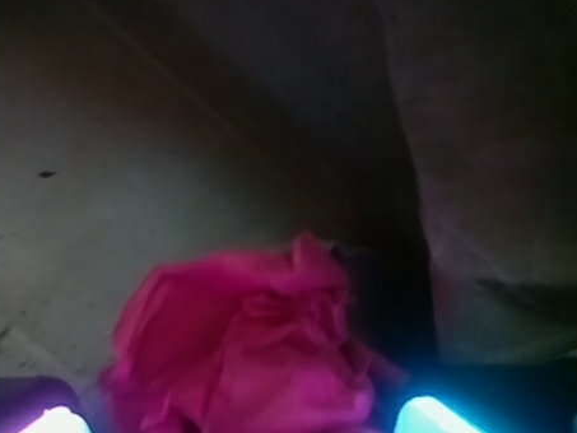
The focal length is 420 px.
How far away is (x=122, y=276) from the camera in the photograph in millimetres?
86

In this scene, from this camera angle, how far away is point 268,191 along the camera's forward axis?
102 millimetres

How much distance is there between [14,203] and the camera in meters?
0.079

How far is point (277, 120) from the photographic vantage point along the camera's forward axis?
0.102m

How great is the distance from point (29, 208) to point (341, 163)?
71 mm

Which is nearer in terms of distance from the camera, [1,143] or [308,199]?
[1,143]

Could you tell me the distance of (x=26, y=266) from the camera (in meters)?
0.078

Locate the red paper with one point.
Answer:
[242,389]

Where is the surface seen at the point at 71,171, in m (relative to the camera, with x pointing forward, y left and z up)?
(0.086, 0.046, 0.010)

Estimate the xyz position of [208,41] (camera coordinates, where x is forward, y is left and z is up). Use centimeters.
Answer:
(9.8, 1.8, 4.1)

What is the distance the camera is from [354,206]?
0.105 metres

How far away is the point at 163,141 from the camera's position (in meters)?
0.095

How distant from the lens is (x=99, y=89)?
0.091 meters

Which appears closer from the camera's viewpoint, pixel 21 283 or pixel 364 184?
pixel 21 283

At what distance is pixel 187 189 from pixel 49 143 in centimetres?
3.1

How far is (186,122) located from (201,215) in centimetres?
2.2

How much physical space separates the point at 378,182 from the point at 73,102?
73 millimetres

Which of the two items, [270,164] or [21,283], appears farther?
[270,164]
